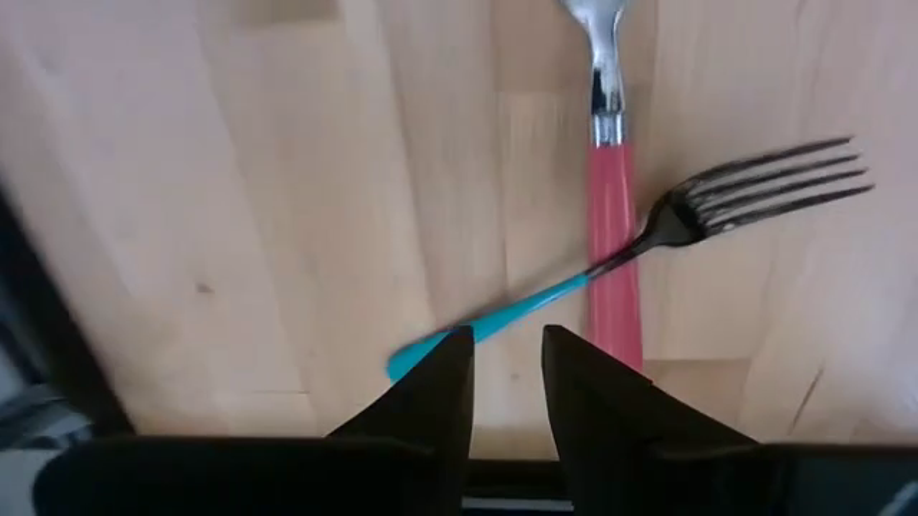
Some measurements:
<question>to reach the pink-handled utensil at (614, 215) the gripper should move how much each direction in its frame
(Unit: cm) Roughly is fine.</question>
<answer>4 cm right, 2 cm up, 5 cm forward</answer>
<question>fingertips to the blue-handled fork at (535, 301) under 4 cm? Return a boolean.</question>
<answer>False</answer>
